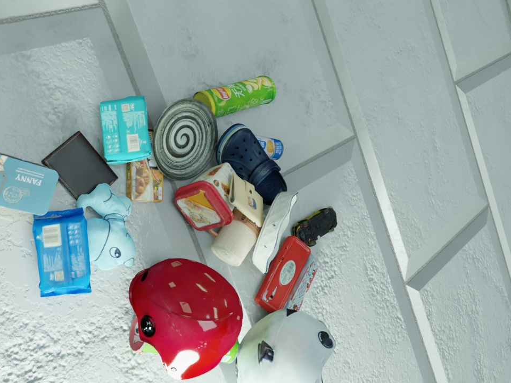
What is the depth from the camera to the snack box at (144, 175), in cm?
102.0
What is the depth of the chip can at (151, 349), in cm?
101.3
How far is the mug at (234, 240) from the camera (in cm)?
111.2
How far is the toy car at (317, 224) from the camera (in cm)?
129.9
